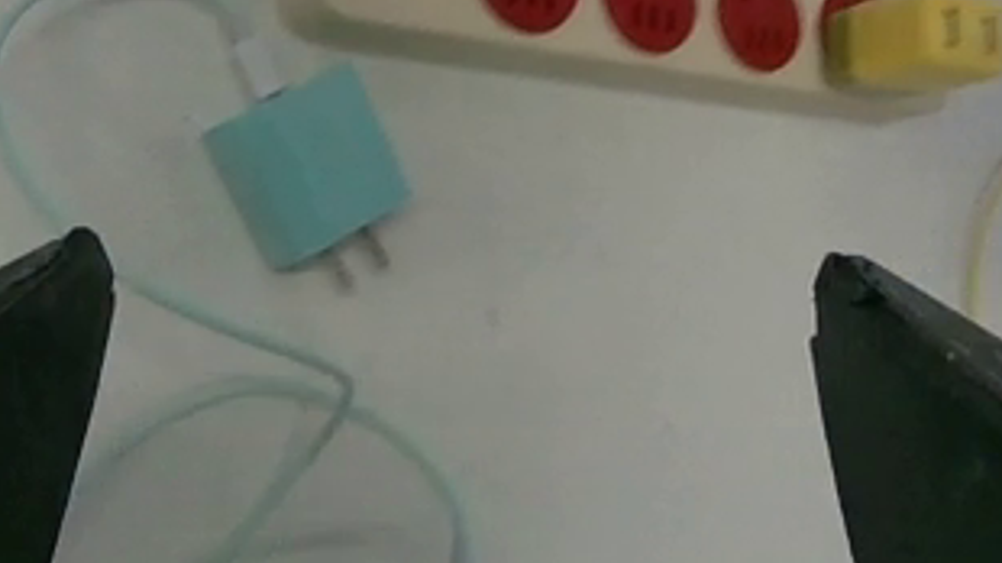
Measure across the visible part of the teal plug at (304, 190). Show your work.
Real size ≈ 4.4 cm
Opposite edges: (246, 221), (390, 146)
Apparent size = √((390 - 246)² + (221 - 146)²) = 162 px
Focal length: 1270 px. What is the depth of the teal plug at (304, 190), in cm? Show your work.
Distance from the camera = focal length · real size / apparent size = 1270 · 4.4 / 162 = 34.5 cm
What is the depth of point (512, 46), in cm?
37.4
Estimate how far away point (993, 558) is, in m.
0.09
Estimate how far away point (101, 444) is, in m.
0.33
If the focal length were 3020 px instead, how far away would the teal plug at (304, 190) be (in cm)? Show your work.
Distance from the camera = focal length · real size / apparent size = 3020 · 4.4 / 162 = 82.0 cm
